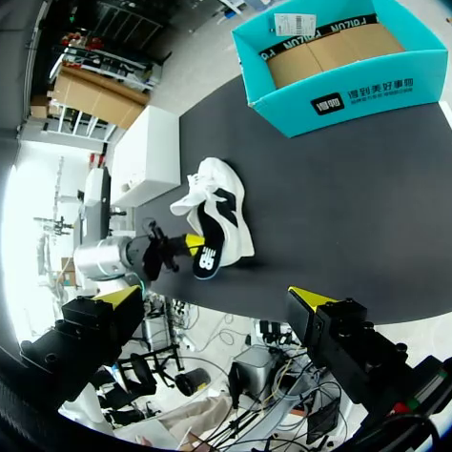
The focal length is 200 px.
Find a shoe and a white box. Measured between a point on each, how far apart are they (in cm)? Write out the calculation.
Shoe: pixel (213, 201), depth ~ 44.0 cm
White box: pixel (145, 168), depth ~ 58.9 cm
Offset across the image ~ 24.5 cm
Depth offset = 58.9 - 44.0 = 14.9 cm
Straight-line distance = sqrt(offset across the image**2 + depth offset**2) = sqrt(24.5**2 + 14.9**2) = 28.7 cm
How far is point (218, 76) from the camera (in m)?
1.78
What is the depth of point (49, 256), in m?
1.88
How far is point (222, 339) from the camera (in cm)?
149.7
